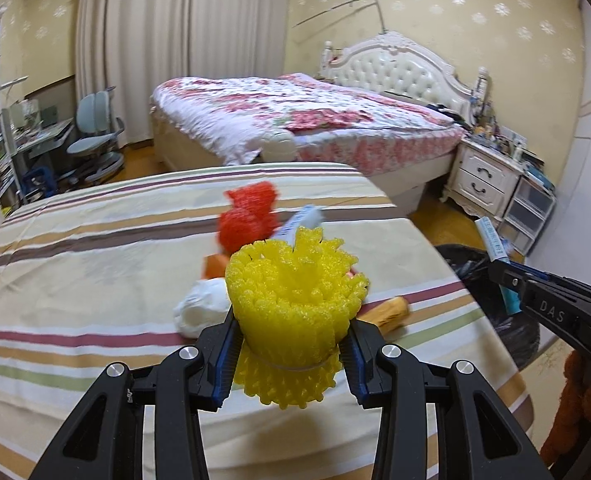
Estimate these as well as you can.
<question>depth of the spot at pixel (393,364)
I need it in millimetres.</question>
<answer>approx. 69 mm</answer>
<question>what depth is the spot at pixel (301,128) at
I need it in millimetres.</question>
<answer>approx. 681 mm</answer>
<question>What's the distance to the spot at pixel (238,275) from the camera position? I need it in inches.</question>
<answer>approx. 3.7 in</answer>
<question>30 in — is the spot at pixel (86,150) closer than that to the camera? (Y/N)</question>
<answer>N</answer>
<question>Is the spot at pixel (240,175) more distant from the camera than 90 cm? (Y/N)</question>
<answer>N</answer>
